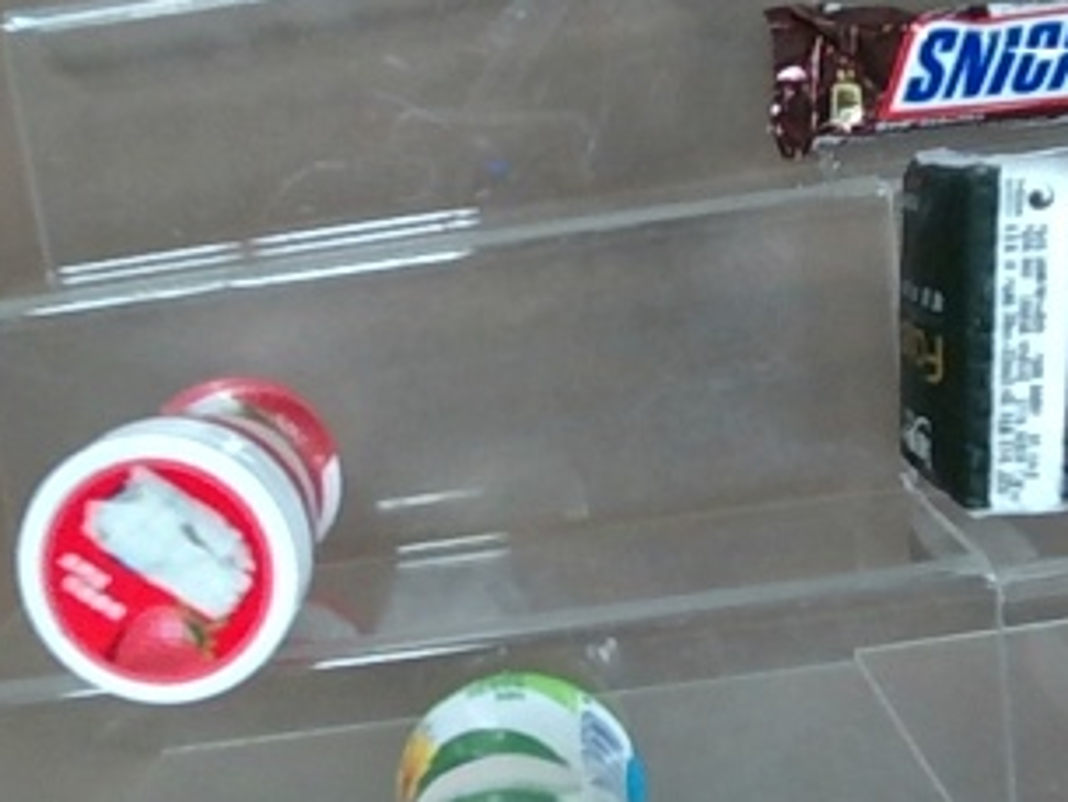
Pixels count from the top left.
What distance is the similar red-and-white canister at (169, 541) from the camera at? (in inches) It's about 10.1 inches away.
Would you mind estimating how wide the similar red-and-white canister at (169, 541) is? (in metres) Close to 0.053 metres.
